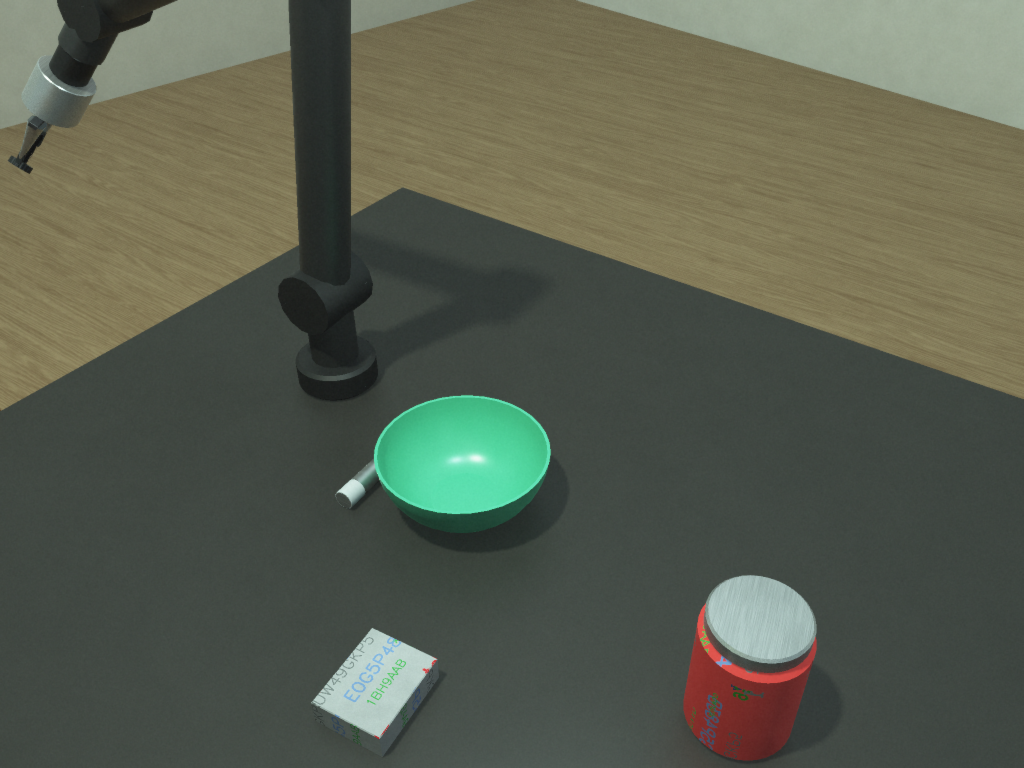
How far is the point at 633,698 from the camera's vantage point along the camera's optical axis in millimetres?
772

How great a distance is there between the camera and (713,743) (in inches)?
28.49

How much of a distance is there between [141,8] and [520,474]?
647 millimetres

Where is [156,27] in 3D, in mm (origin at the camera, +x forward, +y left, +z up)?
(3793, 1429, 1433)

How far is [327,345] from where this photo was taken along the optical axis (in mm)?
1054

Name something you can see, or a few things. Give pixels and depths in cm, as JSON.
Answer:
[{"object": "bowl", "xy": [462, 462], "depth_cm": 98.7}, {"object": "box", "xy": [376, 691], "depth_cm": 74.8}]

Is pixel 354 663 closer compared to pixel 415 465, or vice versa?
pixel 354 663

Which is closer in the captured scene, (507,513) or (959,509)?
(507,513)

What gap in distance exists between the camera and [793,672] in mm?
665

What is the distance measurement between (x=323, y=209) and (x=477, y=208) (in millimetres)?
2131

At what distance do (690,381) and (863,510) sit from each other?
25.4cm

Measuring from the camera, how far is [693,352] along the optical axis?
3.780ft

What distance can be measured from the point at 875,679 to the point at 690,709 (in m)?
0.171

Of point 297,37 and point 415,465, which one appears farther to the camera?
point 415,465

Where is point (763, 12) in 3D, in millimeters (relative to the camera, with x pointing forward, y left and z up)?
(4091, -1090, 1611)

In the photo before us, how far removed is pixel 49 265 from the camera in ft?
9.069

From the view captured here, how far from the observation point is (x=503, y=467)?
3.198 feet

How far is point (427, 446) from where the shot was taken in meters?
0.981
